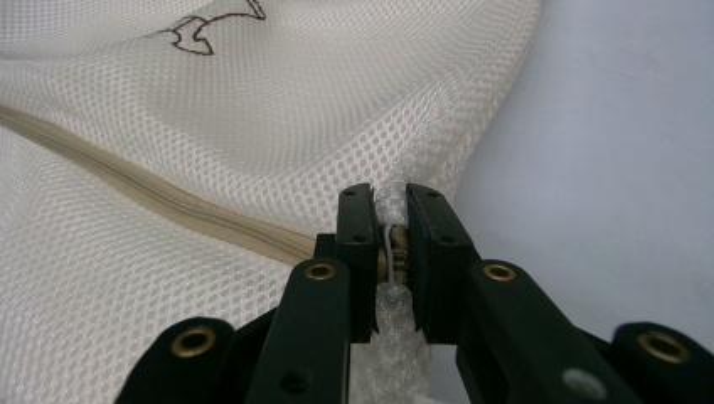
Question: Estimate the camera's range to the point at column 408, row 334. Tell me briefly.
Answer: Maybe 8.9 centimetres.

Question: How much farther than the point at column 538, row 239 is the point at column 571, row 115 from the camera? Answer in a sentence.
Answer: It's 2.8 centimetres deeper.

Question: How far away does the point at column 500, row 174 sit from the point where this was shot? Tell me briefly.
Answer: Depth: 15.6 centimetres.

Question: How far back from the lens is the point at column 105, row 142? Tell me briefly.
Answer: Approximately 17.9 centimetres.

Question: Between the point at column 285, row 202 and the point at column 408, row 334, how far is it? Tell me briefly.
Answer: About 6.4 centimetres, straight-line.

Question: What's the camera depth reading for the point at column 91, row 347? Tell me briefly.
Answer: About 11.0 centimetres.

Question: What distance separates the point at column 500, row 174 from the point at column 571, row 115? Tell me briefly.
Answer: Around 4.6 centimetres, point to point.

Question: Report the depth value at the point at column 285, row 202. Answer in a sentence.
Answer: I'd estimate 13.0 centimetres.

